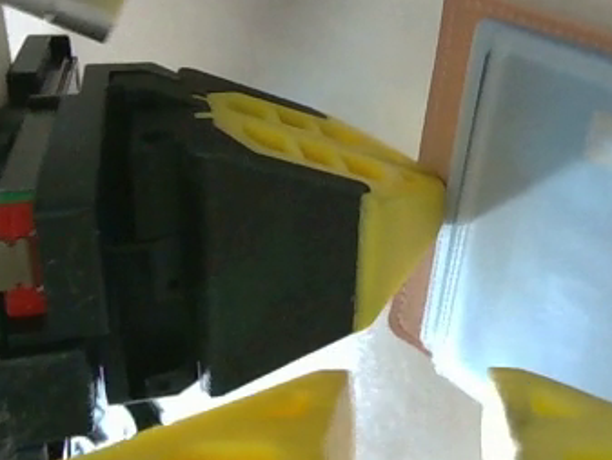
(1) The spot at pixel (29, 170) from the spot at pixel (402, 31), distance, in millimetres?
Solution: Just about 99 mm.
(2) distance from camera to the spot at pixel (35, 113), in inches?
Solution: 5.8 in.
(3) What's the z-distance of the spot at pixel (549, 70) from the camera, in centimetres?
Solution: Approximately 13.9 cm.
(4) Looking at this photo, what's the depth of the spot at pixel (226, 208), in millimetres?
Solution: The spot at pixel (226, 208) sits about 142 mm away.
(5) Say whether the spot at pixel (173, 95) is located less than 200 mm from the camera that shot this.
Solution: yes
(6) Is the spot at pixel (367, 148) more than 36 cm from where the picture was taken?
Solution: no
